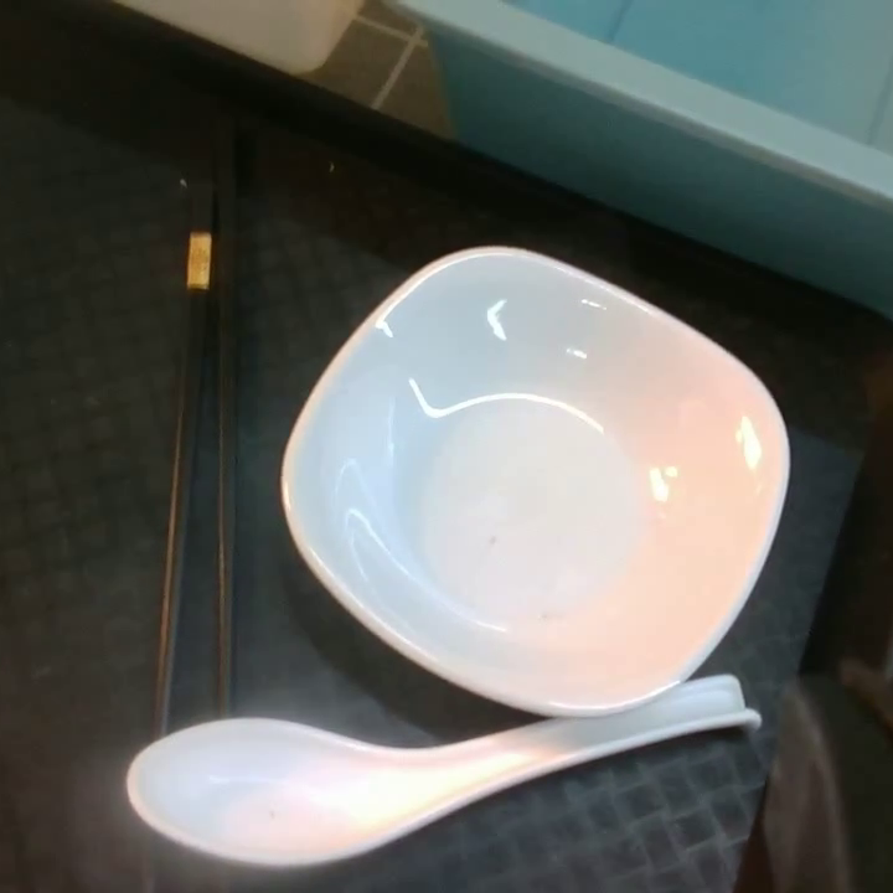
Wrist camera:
Input: Which is the far one, the bowl located at (541,457) or the blue bin located at (722,125)?
Output: bowl
Input: The bowl located at (541,457) less wide than 30 centimetres?
Output: yes
Input: depth from camera for the spoon located at (271,791)
Give it in centimeters.
Output: 27.5
